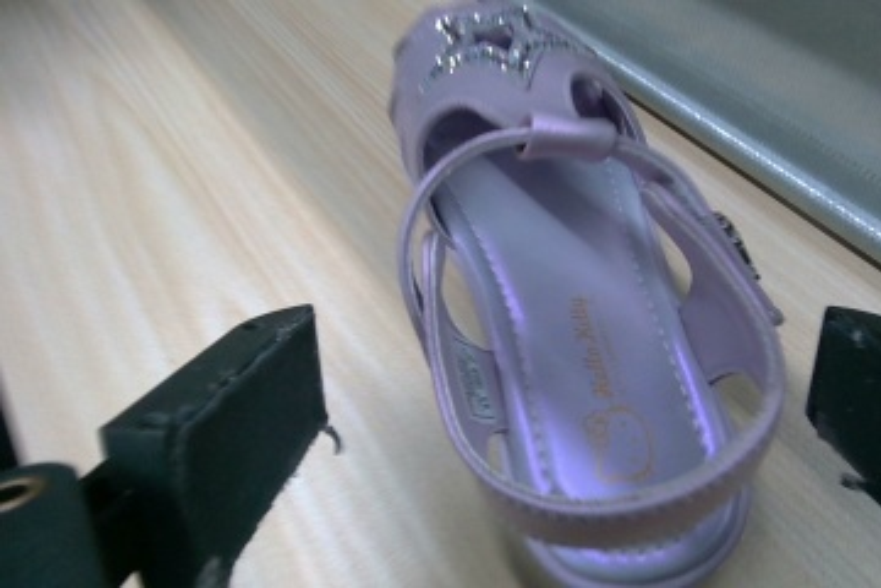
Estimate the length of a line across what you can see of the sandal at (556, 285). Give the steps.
Real size ≈ 15.0 cm
Edges: (402, 40), (725, 552)
Size in the image = √((725 - 402)² + (552 - 40)²) = 605 px
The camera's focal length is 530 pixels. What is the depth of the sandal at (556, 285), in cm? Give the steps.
Depth = focal length × real size / size in the image = 530 × 15.0 / 605 = 13.1 cm
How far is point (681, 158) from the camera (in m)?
0.18
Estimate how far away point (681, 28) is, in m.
0.20
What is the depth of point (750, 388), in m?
0.14
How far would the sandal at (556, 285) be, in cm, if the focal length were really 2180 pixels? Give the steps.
Depth = focal length × real size / size in the image = 2180 × 15.0 / 605 = 54.0 cm
